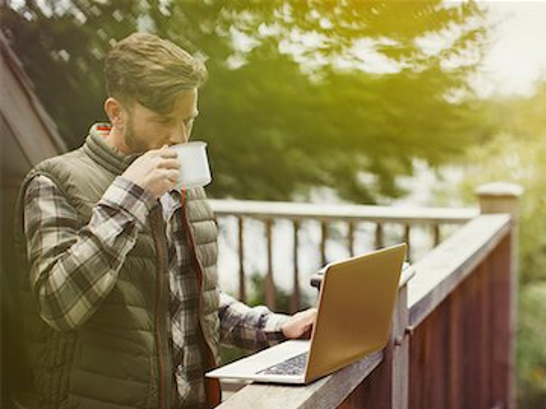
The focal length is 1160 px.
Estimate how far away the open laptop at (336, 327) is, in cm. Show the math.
Edges: (249, 382), (404, 243)
Real size ≈ 29.0 cm
Size in pixels = √((404 - 249)² + (382 - 243)²) = 208 px
Distance = focal length × real size / size in pixels = 1160 × 29.0 / 208 = 161.7 cm
